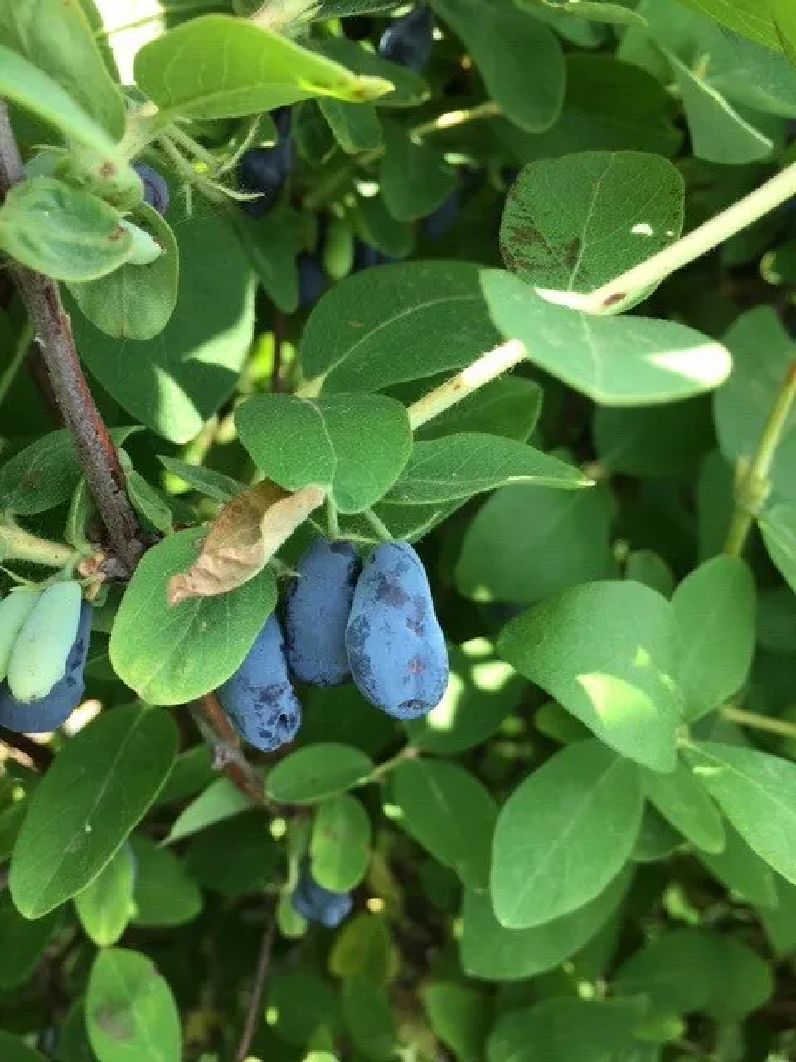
the green leaf @ (237, 72) or the berry cluster @ (344, 641) farther away: The berry cluster
the berry cluster @ (344, 641) est. width: 3 cm
further back: the blue honeyberry fruit @ (397, 634) or the oval green leaf @ (90, 805): The oval green leaf
required jaw opening for the blue honeyberry fruit @ (397, 634): 1 cm
